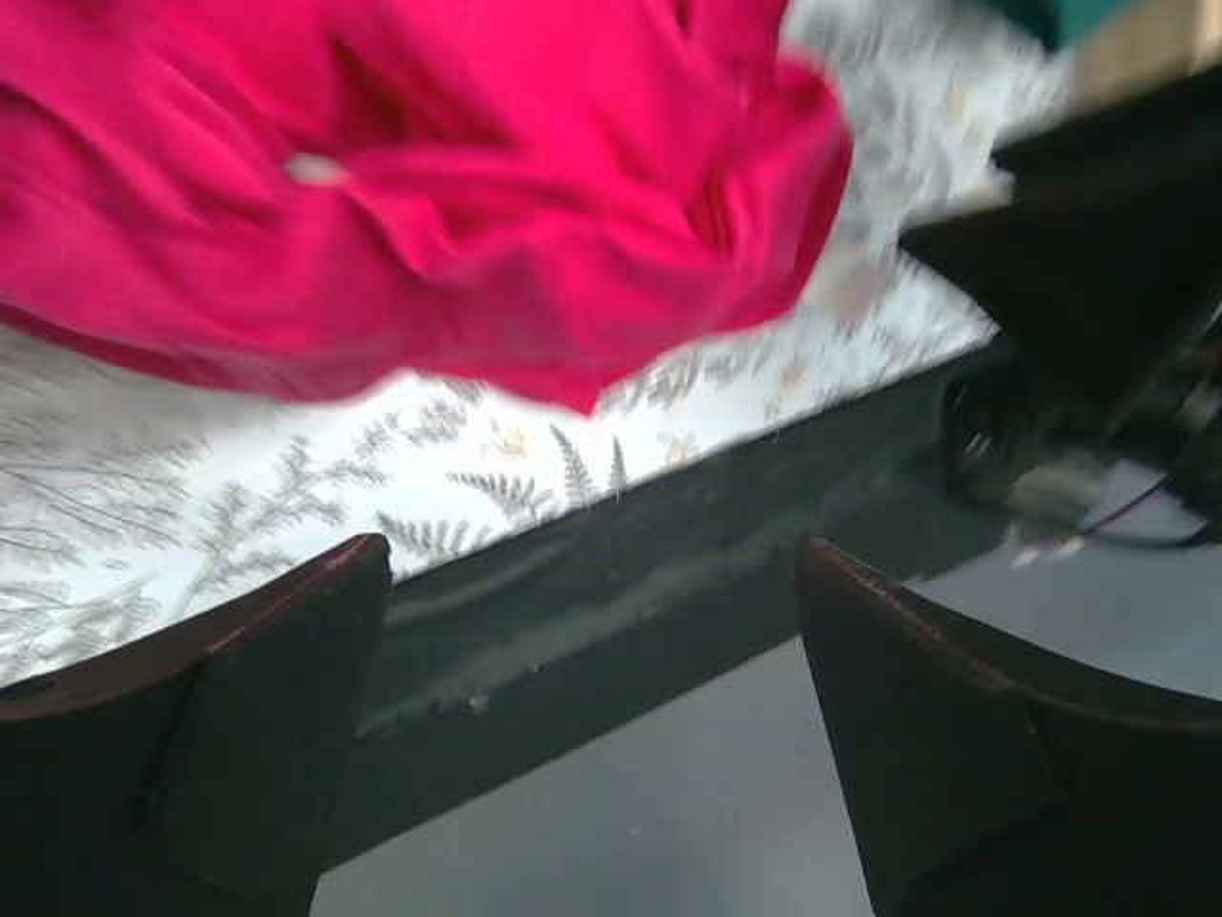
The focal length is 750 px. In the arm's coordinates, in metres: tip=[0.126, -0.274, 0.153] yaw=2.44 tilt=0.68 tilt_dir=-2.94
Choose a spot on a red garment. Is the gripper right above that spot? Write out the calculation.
Red garment: at (587, 186)
Going straight down, the gripper lands at: (420, 394)
Error right in the picture ≈ 0.024 m
Error up in the picture ≈ 0.069 m
Picture right, in the arm's axes = (cos(yaw), sin(yaw)) = (cos(2.44), sin(2.44)) = (-0.764, 0.645)
Picture up, in the arm's axes = (-sin(yaw), cos(yaw)) = (-0.645, -0.764)
Move = error right × picture right + error up × picture up = 0.024 × (-0.764, 0.645) + 0.069 × (-0.645, -0.764) = (-0.063, -0.037) m
New position = tip + move = (0.126, -0.274) + (-0.063, -0.037) = (0.063, -0.311) m
Length of the move = √((-0.063)² + (-0.037)²) = 0.073 m
Lined up (within 0.02 m)? 0.073 ≥ 0.02, so no
